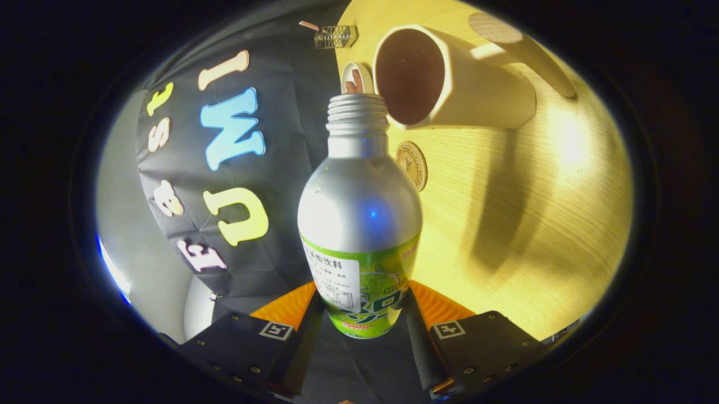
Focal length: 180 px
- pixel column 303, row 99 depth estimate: 56.3 centimetres
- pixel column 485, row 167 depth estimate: 17.1 centimetres
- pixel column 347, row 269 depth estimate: 7.9 centimetres
